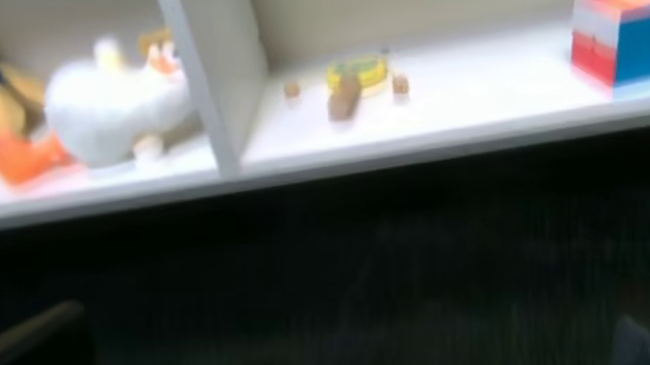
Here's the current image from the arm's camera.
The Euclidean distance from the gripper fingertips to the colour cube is 0.285 m.
